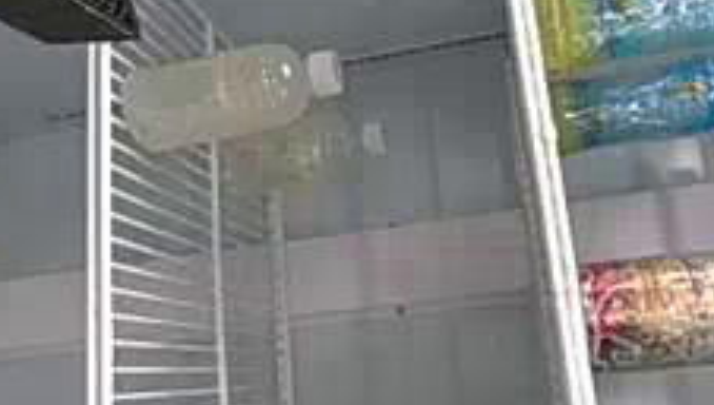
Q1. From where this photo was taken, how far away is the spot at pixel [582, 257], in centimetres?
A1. 68.6 centimetres, roughly.

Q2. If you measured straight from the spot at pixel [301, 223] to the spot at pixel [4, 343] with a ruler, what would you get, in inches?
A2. Estimated: 15.4 inches.

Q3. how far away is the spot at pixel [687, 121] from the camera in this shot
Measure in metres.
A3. Estimated at 0.555 metres.

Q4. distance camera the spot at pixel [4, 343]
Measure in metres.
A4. The camera is 0.833 metres from the spot at pixel [4, 343].

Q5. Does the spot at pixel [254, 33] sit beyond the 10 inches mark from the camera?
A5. Yes.

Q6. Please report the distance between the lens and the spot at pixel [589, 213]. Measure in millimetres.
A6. Somewhere near 695 millimetres.

